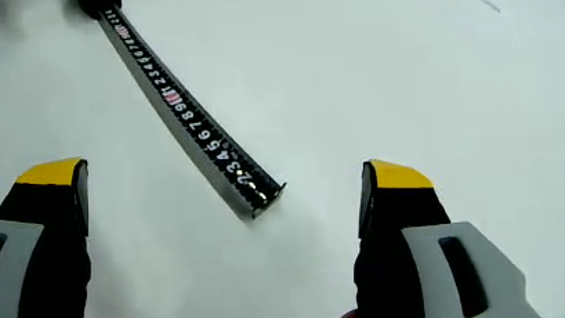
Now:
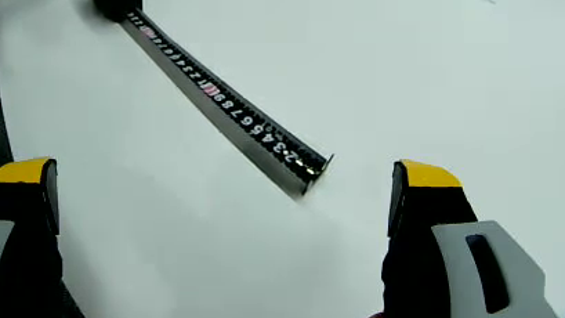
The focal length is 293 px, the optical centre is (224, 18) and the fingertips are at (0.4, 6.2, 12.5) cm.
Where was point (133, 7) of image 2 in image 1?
[111, 4]
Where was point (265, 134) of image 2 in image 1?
[221, 151]
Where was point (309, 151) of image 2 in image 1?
[263, 174]
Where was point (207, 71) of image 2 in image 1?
[173, 77]
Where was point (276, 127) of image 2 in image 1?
[233, 145]
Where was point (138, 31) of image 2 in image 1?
[113, 30]
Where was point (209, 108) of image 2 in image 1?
[169, 118]
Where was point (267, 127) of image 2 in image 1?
[223, 144]
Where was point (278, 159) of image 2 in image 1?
[229, 180]
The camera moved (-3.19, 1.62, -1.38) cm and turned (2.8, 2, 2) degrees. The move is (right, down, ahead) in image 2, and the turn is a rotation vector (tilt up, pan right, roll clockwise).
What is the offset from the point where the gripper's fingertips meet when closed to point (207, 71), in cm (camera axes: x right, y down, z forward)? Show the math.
In image 1: (173, 77)
Lens distortion: small
With the camera's turn undone = (173, 77) rotated by (-2.8, -2, -2) degrees = (164, 94)
Shift in x = 164 - 207 = -43 px
Pixels from centre = 164 - 224 = -60 px
Depth = (focal length * move right - pixels from centre * move ahead) / shift = (293 * (-3.19) - (-60) * (-1.38)) / (-43) = (-934.67 - 82.8) / (-43) = -1017.47 / (-43) = 23.7 cm
Right of the camera = (x - centre x) * depth / focal length = (207 - 224) * 23.7 / 293 = -1.4 cm
Down from the camera = (y - centre y) * depth / focal length = (71 - 18) * 23.7 / 293 = 4.3 cm
From the fingertips = (right, down, depth) - fingertips = (-1.4, 4.3, 23.7) - (0.4, 6.2, 12.5) = (-1.8, -1.9, 11.2) cm
Is that point where the fingertips would close? no
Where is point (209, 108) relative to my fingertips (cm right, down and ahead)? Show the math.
In image 1: (169, 118)
Lens distortion: small
With the camera's turn undone = (169, 118) rotated by (-2.8, -2, -2) degrees = (161, 137)
Shift in x = 161 - 209 = -48 px
Pixels from centre = 161 - 224 = -63 px
Depth = (focal length * move right - pixels from centre * move ahead) / shift = (293 * (-3.19) - (-63) * (-1.38)) / (-48) = (-934.67 - 86.94) / (-48) = -1021.61 / (-48) = 21.3 cm
Right of the camera ≈ -1.2 cm
Down from the camera ≈ 6.7 cm
From the fingertips = (right, down, depth) - fingertips = (-1.2, 6.7, 21.3) - (0.4, 6.2, 12.5) = (-1.6, 0.5, 8.8) cm
Is that point where the fingertips would close? no
